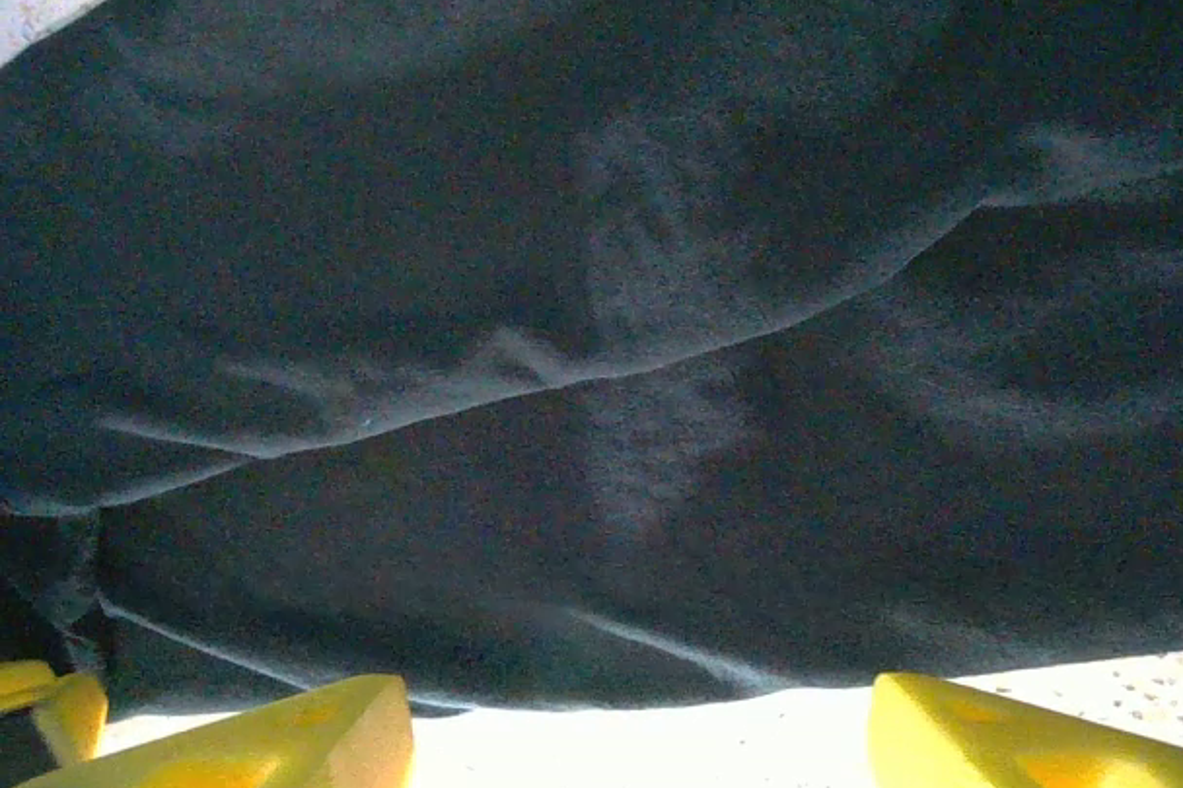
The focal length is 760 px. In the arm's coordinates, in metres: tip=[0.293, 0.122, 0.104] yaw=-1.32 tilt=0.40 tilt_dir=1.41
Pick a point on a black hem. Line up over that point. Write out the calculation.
Black hem: at (623, 695)
Spot straight below the gripper: (773, 473)
Error right in the picture ≈ -0.038 m
Error up in the picture ≈ -0.070 m
Picture right, in the arm's axes = (cos(yaw), sin(yaw)) = (cos(-1.32), sin(-1.32)) = (0.248, -0.969)
Picture up, in the arm's axes = (-sin(yaw), cos(yaw)) = (0.969, 0.248)
Move = error right × picture right + error up × picture up = -0.038 × (0.248, -0.969) + (-0.070) × (0.969, 0.248) = (-0.077, 0.019) m
Goal = tip + move = (0.293, 0.122) + (-0.077, 0.019) = (0.216, 0.141) m
Length of the move = √((-0.077)² + 0.019²) = 0.079 m
Lined up already (within 0.02 m)? 0.079 ≥ 0.02, so no
